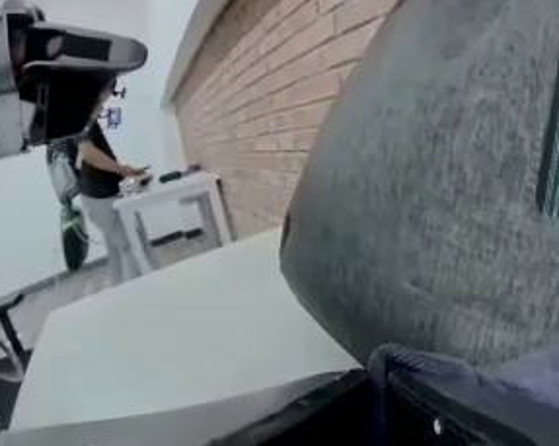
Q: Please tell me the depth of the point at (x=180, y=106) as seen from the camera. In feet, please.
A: 8.6 ft
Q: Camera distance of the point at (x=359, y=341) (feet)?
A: 0.5 ft
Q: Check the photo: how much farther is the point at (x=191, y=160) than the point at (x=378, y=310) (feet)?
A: 8.5 ft
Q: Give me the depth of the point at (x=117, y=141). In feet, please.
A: 9.9 ft
